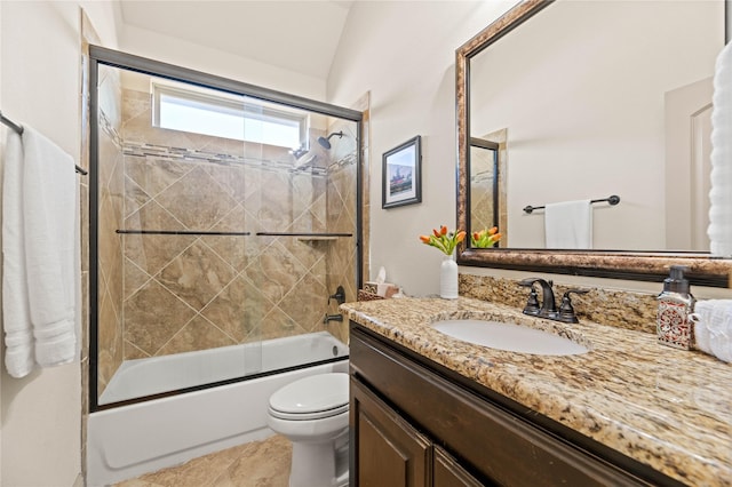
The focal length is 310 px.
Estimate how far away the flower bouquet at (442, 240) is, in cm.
126.3
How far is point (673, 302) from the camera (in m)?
0.674
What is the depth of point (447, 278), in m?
1.231
